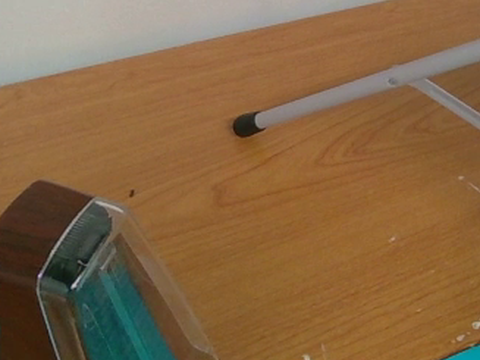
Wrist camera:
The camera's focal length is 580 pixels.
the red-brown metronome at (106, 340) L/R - left
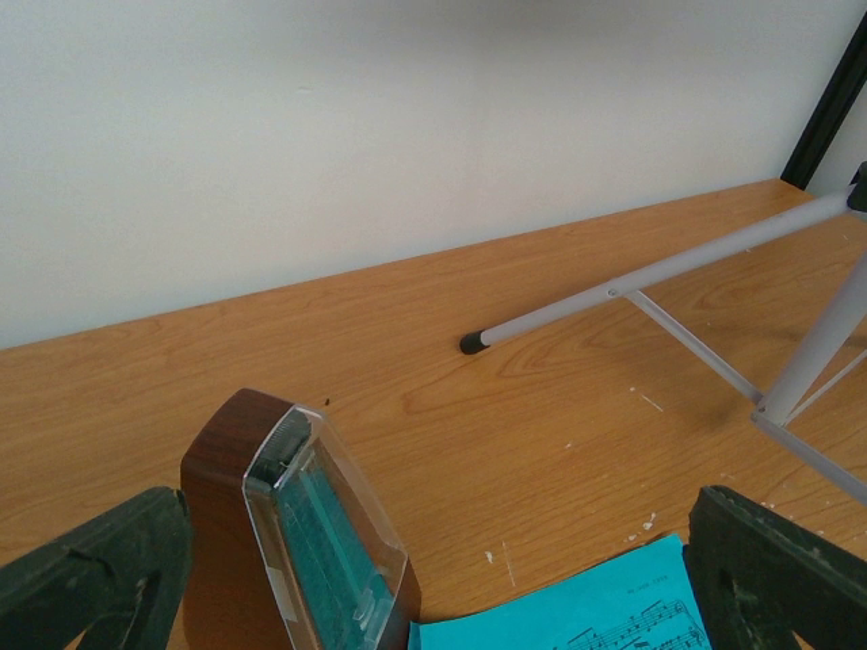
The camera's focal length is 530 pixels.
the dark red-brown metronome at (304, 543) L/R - left
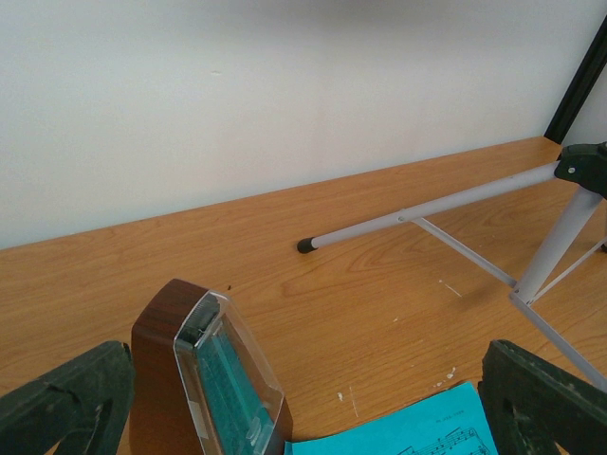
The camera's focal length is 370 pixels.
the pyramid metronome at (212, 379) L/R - left
